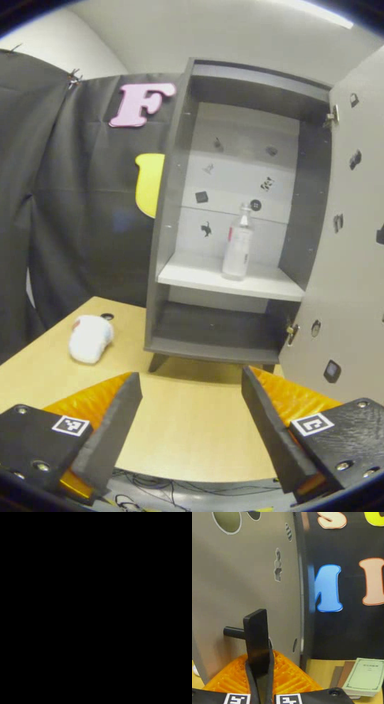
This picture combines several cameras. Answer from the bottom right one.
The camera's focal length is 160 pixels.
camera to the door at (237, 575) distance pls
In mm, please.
The camera is 133 millimetres from the door at (237, 575).

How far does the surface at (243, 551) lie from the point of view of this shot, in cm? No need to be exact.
Approximately 14 centimetres.

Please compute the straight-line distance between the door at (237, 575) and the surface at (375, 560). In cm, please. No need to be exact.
Roughly 91 centimetres.

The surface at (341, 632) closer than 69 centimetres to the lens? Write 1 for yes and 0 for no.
0

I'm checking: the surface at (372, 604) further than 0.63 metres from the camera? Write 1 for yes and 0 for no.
1

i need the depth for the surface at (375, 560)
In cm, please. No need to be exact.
Maybe 77 centimetres.

